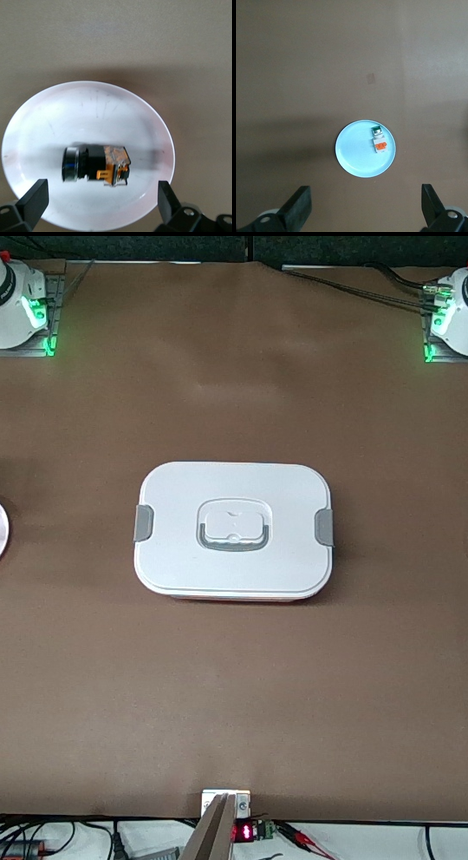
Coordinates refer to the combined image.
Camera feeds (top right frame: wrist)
Relative to the gripper, the small white block at x=381, y=145 is on the right.
The forward offset of the blue plate at x=350, y=153 from the gripper's fingertips along the gripper's axis is 42 cm.
The left-right offset of the blue plate at x=350, y=153 with respect to the end effector is 8 cm left.
In the gripper's forward direction, the gap from the tips to the small white block at x=381, y=145 measures 39 cm.
